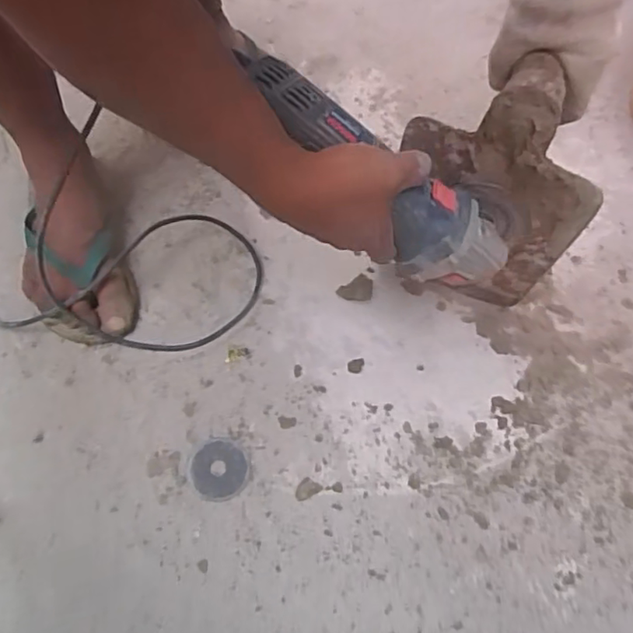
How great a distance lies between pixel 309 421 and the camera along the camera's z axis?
0.591m

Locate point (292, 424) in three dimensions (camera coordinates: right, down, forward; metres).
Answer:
(-0.025, 0.111, 0.589)

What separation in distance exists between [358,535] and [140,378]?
273 millimetres

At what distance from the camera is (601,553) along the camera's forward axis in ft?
1.779

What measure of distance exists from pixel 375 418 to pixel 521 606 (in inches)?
8.44

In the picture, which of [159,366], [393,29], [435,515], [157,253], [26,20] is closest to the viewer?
[26,20]

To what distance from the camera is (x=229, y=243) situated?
679mm

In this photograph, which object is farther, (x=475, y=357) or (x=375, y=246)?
(x=475, y=357)

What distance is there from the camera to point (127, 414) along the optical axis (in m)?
0.588

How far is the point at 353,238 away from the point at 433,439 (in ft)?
0.795

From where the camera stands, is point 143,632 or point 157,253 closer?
point 143,632

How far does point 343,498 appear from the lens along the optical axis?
1.825 ft

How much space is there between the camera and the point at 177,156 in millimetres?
742

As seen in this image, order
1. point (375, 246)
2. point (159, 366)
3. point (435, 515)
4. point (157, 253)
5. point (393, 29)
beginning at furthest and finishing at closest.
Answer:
point (393, 29)
point (157, 253)
point (159, 366)
point (435, 515)
point (375, 246)

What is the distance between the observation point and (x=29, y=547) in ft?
1.719

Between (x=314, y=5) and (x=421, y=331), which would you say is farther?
(x=314, y=5)

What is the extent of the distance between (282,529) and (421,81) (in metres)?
0.627

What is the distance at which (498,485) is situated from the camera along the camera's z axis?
56.8 cm

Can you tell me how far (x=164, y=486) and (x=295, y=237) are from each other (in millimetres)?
322

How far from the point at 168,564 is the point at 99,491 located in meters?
0.098

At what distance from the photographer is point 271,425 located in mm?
587

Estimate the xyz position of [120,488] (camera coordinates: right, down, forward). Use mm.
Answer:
(-191, 168, 554)

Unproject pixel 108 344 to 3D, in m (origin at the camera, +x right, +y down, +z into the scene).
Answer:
(-0.224, 0.030, 0.616)
